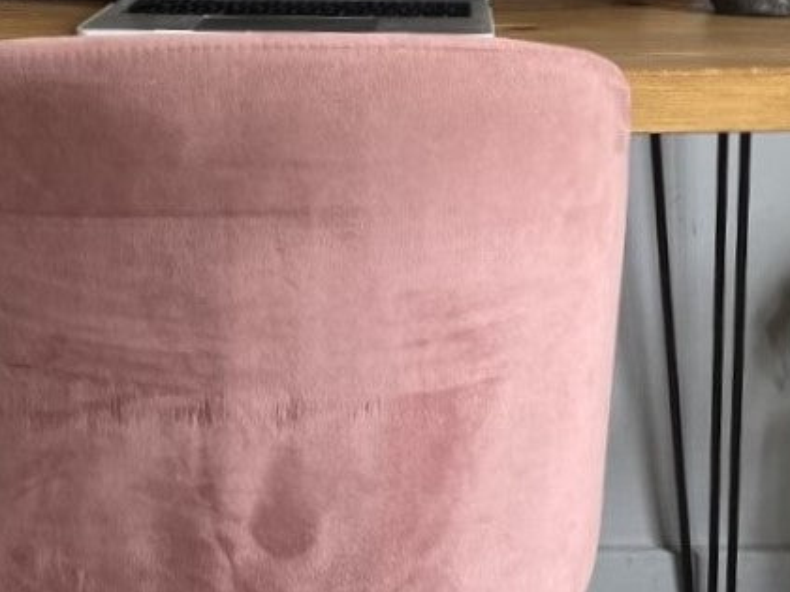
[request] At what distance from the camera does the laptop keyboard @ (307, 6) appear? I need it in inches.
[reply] The depth is 81.8 inches.
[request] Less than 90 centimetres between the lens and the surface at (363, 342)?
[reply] no
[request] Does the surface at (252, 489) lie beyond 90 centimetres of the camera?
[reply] yes
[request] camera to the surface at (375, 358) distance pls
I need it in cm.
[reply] It's roughly 158.6 centimetres from the lens.
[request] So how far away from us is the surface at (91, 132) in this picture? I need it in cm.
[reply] It's roughly 152.2 centimetres from the lens.
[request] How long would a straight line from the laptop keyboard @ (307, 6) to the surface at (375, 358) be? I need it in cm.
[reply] Approximately 57.4 centimetres.
